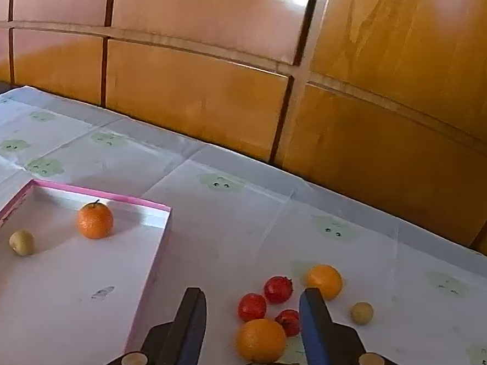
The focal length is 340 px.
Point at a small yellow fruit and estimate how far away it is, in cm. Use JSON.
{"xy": [19, 241], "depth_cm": 27.9}
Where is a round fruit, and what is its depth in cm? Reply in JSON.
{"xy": [93, 218], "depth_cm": 31.4}
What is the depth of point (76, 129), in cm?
51.5
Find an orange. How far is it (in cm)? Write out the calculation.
Location: (260, 340)
Edges: (235, 340), (286, 340)
Span in pixels = 286 - 235 = 51 px
True span ≈ 4.1 cm
Depth = focal length * true span / span in pixels = 340 * 4.1 / 51 = 27.3 cm
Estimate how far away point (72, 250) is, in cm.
31.0
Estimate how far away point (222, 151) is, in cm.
54.3
